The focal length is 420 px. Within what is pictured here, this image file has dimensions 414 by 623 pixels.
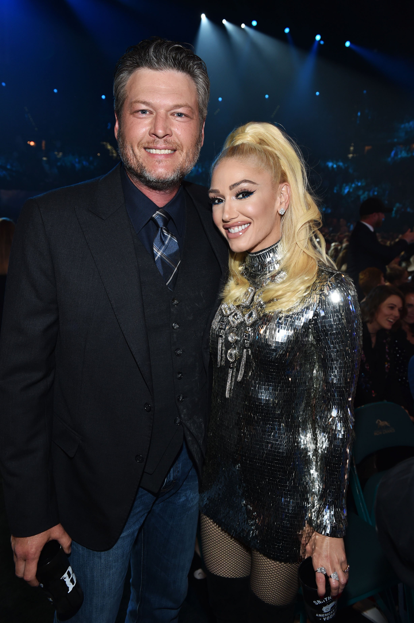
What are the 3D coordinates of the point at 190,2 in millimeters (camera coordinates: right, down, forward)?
(-167, -3100, 4168)

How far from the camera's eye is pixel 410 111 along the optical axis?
166 inches

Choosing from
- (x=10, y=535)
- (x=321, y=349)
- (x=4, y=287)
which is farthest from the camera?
(x=4, y=287)

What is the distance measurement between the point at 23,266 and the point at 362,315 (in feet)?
11.1

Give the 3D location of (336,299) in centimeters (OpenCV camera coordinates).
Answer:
(40, -4, 129)

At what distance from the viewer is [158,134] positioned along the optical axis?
1378 mm

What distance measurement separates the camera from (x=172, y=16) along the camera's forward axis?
4180 mm

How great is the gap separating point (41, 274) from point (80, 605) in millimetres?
1036

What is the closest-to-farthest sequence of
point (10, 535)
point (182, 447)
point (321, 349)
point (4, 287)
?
1. point (321, 349)
2. point (182, 447)
3. point (10, 535)
4. point (4, 287)

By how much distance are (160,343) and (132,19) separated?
13.5ft

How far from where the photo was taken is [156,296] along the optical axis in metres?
1.40

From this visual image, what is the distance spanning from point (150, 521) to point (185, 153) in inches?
55.9

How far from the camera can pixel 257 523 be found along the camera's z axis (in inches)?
56.8

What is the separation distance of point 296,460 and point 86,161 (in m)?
4.54

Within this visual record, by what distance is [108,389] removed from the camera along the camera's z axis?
4.45ft

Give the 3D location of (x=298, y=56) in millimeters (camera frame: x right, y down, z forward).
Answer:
(1020, -2849, 4629)

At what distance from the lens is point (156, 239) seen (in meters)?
1.48

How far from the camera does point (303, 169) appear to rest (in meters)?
1.57

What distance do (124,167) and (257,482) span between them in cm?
122

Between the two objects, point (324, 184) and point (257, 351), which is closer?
point (257, 351)

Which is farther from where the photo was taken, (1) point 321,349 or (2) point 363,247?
(2) point 363,247

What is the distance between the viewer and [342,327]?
50.4 inches
